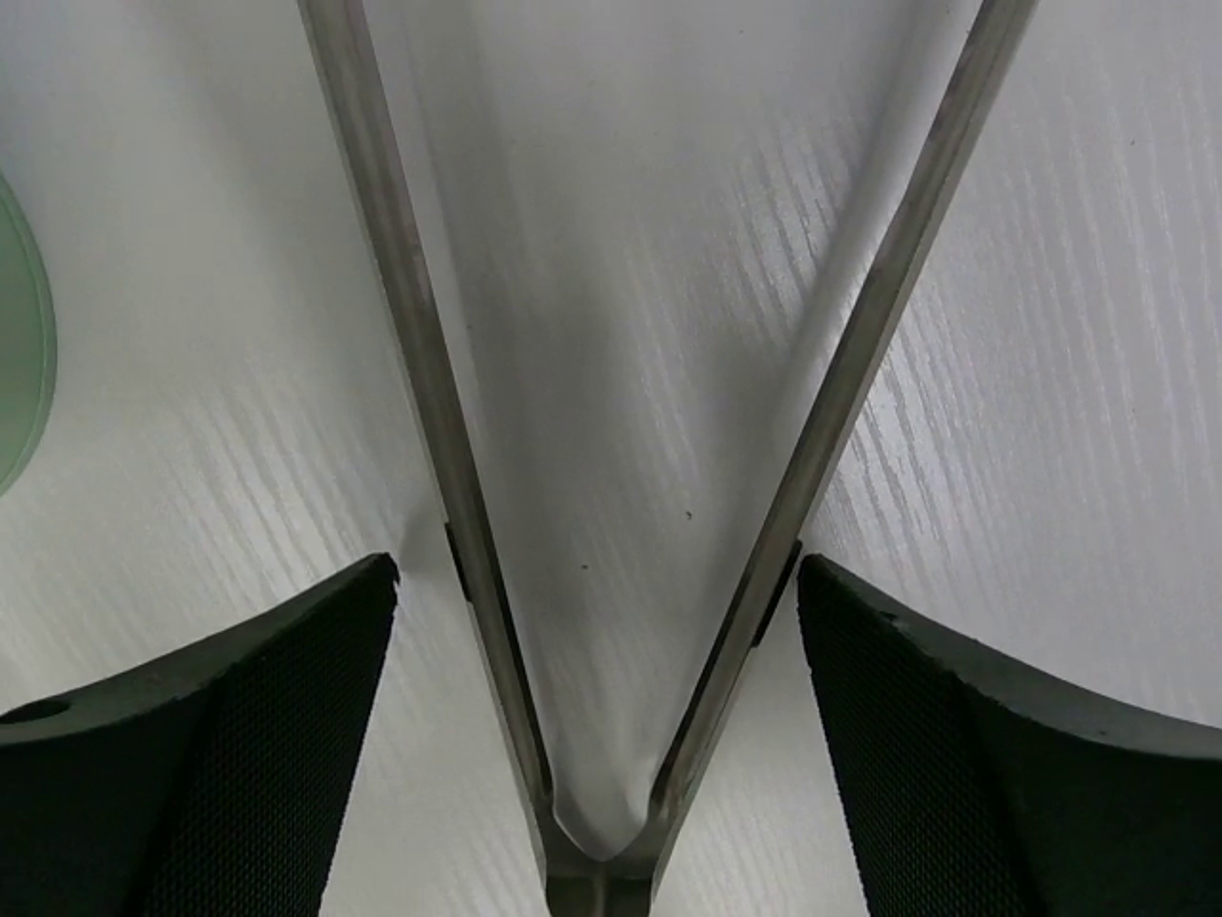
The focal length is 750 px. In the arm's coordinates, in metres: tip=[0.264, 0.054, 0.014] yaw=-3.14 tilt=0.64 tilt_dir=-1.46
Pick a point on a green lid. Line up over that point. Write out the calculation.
Green lid: pixel (27, 319)
Spot straight below the gripper: (592, 564)
Error right in the picture ≈ -0.103 m
Error up in the picture ≈ 0.046 m
Picture right, in the arm's axes = (cos(yaw), sin(yaw)) = (cos(-3.14), sin(-3.14)) = (-1.000, -0.002)
Picture up, in the arm's axes = (-sin(yaw), cos(yaw)) = (0.002, -1.000)
Move = error right × picture right + error up × picture up = -0.103 × (-1.000, -0.002) + 0.046 × (0.002, -1.000) = (0.103, -0.046) m
Target = tip + move = (0.264, 0.054) + (0.103, -0.046) = (0.367, 0.008) m
Distance to move = √(0.103² + (-0.046)²) = 0.113 m
Lined up before moving (within 0.02 m)? 0.113 ≥ 0.02, so no
